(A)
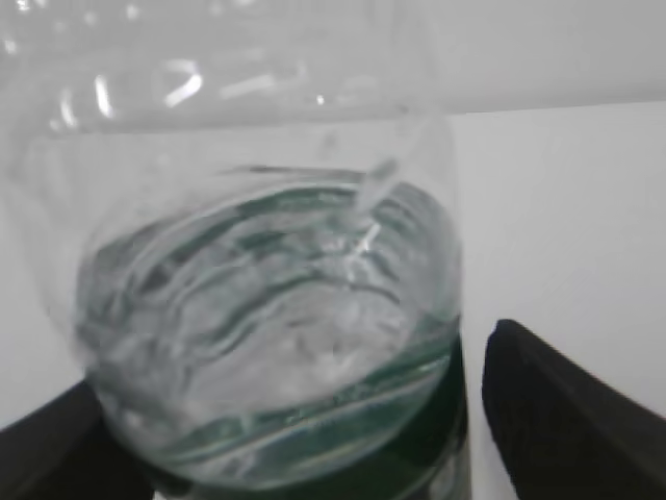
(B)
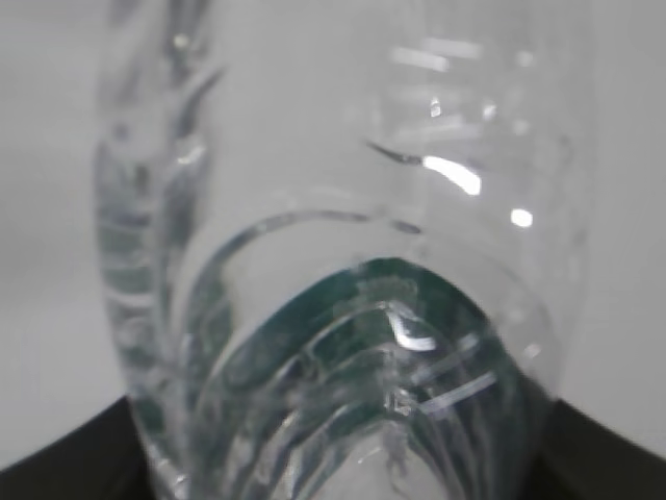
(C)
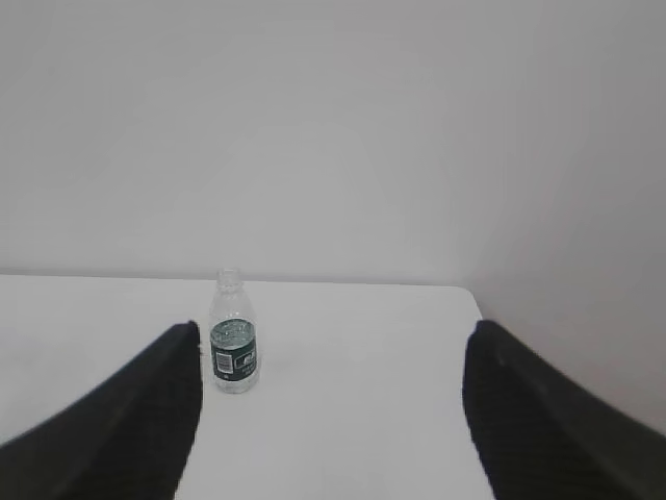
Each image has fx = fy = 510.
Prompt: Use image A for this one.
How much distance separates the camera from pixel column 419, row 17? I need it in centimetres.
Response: 31.9 cm, roughly.

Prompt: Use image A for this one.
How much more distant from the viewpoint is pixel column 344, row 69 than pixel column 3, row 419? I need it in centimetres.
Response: The gap is 16.2 cm.

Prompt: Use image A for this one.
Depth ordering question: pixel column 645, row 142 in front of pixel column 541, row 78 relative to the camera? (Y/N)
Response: Y

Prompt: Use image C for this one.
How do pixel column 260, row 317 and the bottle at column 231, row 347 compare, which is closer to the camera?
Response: Looks like the bottle at column 231, row 347.

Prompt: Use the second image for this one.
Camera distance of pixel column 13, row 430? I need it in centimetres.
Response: Roughly 30.0 cm.

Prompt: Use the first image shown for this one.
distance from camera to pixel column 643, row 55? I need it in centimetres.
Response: Approximately 30.4 cm.

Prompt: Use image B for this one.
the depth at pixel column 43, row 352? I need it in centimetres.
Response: 30.7 cm from the camera.

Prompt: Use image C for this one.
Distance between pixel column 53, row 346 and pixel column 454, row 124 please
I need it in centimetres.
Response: Looks like 68.3 cm.

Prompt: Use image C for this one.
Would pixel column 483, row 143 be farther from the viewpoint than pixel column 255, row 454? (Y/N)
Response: Y

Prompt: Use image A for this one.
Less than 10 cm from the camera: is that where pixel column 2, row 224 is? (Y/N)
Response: N

